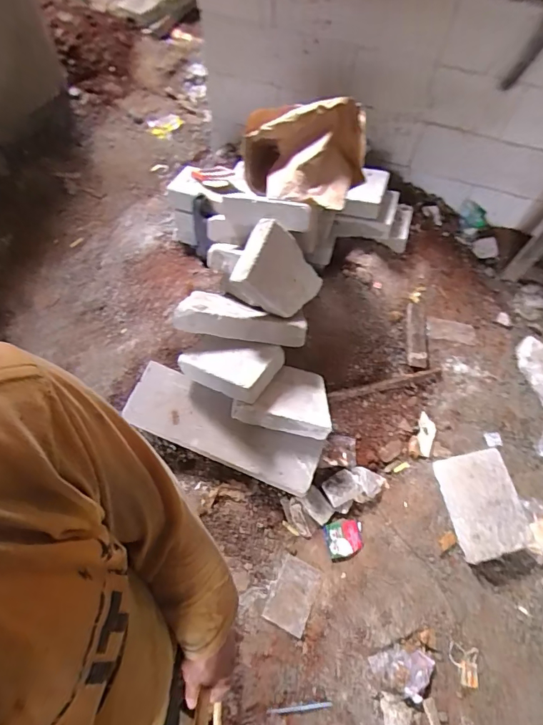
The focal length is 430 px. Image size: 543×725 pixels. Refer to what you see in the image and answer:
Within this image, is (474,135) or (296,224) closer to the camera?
(296,224)

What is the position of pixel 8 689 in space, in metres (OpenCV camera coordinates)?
(-0.123, 0.153, 0.202)

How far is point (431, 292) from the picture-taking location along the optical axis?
5.417ft

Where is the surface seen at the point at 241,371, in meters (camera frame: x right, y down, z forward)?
(-0.084, 0.025, 1.191)

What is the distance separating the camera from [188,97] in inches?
92.58

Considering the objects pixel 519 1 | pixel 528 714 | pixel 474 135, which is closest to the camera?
pixel 528 714

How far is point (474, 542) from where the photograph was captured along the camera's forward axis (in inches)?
48.94

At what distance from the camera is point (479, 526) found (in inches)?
49.49

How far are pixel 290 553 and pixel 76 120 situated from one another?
7.106ft

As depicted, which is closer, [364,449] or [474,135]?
[364,449]

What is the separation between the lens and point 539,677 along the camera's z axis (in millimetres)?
1150

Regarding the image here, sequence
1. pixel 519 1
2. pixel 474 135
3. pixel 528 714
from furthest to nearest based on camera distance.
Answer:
pixel 474 135 > pixel 519 1 > pixel 528 714

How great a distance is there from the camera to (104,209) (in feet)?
6.255

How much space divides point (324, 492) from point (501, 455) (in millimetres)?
608

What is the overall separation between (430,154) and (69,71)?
181.1cm

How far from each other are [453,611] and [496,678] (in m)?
0.178

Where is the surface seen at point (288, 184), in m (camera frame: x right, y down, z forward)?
(0.047, -0.495, 1.199)

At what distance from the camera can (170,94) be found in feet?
7.794

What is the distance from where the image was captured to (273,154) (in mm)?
1354

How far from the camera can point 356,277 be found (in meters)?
1.555

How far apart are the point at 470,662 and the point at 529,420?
0.776m

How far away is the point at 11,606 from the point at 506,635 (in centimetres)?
141.8

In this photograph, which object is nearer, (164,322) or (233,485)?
(233,485)
